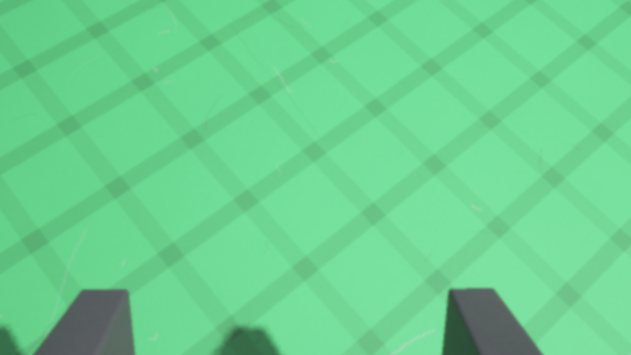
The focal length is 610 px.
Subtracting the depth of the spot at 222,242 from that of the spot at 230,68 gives 3.1cm.
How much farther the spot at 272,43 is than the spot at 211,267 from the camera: 4.3cm.
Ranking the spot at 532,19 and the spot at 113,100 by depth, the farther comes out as the spot at 532,19.
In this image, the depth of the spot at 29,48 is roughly 22.6cm.
